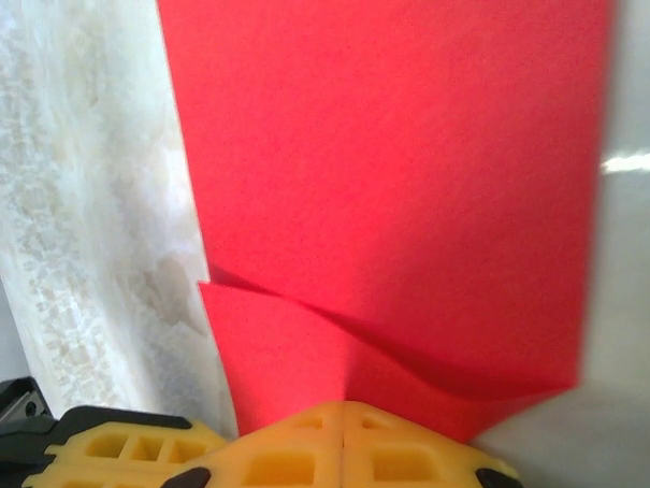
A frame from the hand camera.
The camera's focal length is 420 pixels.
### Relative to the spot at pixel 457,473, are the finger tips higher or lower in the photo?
Higher.

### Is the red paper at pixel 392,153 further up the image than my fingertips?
Yes.

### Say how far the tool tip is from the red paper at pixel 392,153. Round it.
Around 6 centimeters.

